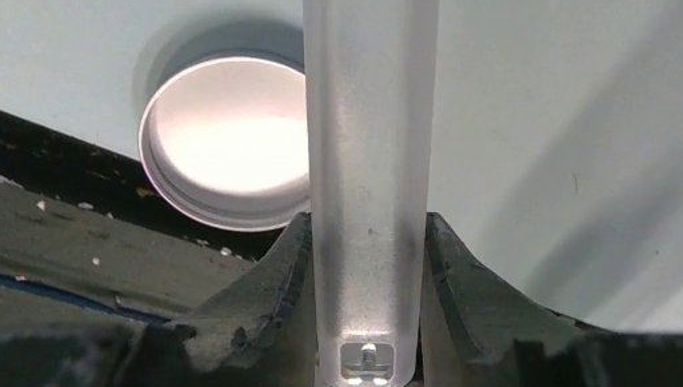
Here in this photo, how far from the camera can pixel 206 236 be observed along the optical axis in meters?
0.283

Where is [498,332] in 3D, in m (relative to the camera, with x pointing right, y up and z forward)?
(0.020, -0.018, 0.075)

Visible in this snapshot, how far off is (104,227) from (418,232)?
0.650 feet

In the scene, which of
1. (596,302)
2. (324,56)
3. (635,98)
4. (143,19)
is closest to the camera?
(324,56)

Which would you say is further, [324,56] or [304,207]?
[304,207]

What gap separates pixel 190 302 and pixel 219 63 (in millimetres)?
137

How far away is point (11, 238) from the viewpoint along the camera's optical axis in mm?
271

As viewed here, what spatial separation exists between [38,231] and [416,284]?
21.2 centimetres

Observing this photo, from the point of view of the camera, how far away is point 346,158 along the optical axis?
0.109 meters

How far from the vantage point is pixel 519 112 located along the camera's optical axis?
0.252 meters

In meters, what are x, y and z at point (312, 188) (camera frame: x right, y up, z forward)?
(-0.006, 0.001, 0.117)

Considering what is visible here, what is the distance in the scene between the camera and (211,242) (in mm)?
285

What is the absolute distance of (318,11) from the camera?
98 mm

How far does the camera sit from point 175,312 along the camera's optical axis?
1.012 ft

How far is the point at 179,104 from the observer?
0.766 ft

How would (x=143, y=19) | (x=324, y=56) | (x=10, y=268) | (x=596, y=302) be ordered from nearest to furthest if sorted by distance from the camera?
(x=324, y=56) → (x=143, y=19) → (x=10, y=268) → (x=596, y=302)

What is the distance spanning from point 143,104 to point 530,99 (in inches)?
6.48

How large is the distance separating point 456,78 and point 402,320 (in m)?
0.141

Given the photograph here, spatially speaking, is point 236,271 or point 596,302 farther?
point 596,302

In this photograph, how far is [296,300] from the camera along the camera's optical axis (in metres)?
0.092

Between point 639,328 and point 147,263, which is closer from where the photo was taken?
point 147,263

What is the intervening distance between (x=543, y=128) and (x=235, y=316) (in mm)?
210

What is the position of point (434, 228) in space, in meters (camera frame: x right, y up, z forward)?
(0.021, -0.008, 0.127)
